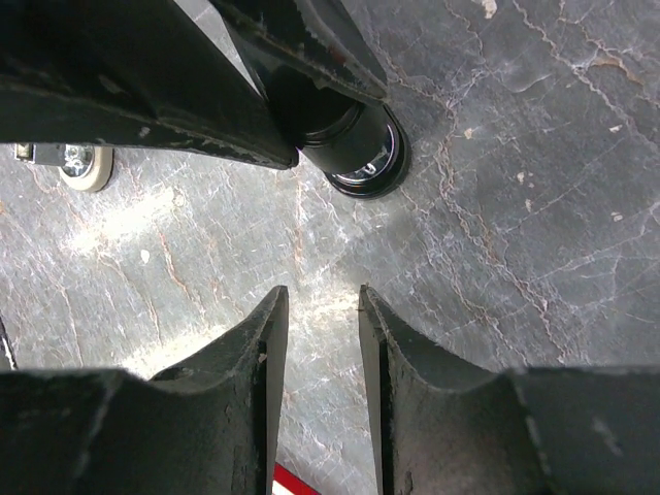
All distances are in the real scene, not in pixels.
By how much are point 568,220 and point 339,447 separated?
0.471 ft

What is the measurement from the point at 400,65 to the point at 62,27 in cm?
12.9

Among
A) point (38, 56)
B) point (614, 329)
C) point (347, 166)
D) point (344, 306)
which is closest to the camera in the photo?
point (38, 56)

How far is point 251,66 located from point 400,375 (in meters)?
0.09

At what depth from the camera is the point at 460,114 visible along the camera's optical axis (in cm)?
15.6

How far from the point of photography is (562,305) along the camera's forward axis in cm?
15.1

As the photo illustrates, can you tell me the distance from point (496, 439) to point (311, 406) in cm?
16.4

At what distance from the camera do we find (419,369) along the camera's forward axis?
78mm

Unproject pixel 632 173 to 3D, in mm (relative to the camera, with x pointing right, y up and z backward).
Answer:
(105, 26, -138)

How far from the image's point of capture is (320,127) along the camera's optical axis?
0.10m

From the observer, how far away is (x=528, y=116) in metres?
0.15

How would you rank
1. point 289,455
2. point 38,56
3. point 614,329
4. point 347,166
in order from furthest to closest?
point 289,455 → point 614,329 → point 347,166 → point 38,56

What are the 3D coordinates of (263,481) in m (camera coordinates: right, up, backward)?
(-0.017, -0.062, -0.106)

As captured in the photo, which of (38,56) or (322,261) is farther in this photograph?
(322,261)

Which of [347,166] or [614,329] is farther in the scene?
[614,329]

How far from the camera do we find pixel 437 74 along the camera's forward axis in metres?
0.16

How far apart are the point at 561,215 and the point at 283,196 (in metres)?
0.12

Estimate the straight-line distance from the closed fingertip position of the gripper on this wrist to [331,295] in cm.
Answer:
3.7

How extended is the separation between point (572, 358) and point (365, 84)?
0.429 ft

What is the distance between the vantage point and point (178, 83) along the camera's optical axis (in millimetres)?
81

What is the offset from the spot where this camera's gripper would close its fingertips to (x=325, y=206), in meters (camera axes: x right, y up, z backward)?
(0.001, 0.037, -0.033)

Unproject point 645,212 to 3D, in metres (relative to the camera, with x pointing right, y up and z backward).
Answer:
(0.110, 0.012, -0.138)

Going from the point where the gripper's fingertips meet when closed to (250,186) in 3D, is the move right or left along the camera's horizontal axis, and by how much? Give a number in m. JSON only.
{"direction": "left", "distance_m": 0.036}

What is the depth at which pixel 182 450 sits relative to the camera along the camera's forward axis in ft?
0.18

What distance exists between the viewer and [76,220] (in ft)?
0.80

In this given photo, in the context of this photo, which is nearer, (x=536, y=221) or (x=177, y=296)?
(x=536, y=221)

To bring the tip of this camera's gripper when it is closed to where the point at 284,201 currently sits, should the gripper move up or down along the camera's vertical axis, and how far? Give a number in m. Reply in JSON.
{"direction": "up", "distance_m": 0.040}
